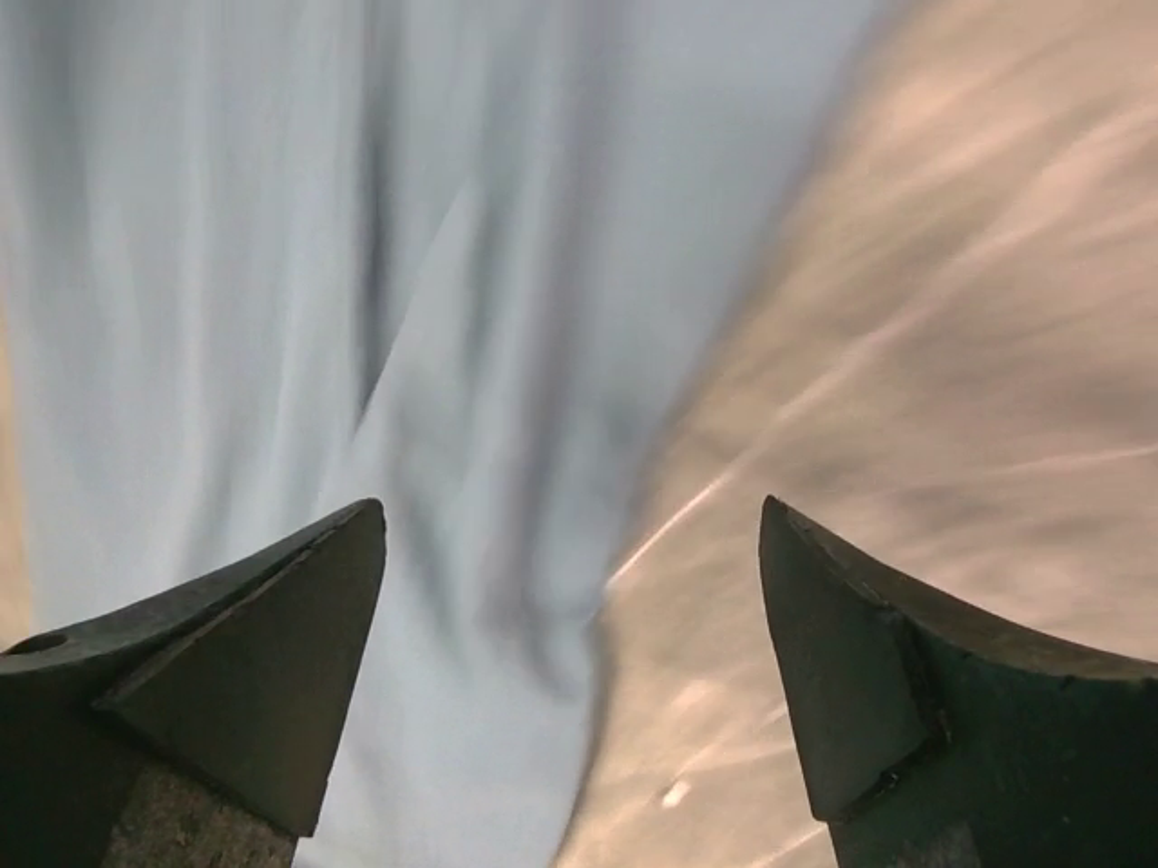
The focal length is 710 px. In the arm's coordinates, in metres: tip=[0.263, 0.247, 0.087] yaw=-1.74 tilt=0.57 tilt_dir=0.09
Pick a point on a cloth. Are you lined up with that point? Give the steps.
Cloth: at (420, 254)
Where the gripper would land: (618, 411)
Offset right in the picture ≈ -0.060 m
Offset up in the picture ≈ 0.047 m
Picture right, in the arm's axes = (cos(yaw), sin(yaw)) = (cos(-1.74), sin(-1.74)) = (-0.168, -0.986)
Picture up, in the arm's axes = (-sin(yaw), cos(yaw)) = (0.986, -0.168)
Move = offset right × picture right + offset up × picture up = -0.060 × (-0.168, -0.986) + 0.047 × (0.986, -0.168) = (0.056, 0.051) m
New position = tip + move = (0.263, 0.247) + (0.056, 0.051) = (0.319, 0.298) m
Distance to move = √(0.056² + 0.051²) = 0.076 m
Lined up (within 0.02 m)? 0.076 ≥ 0.02, so no
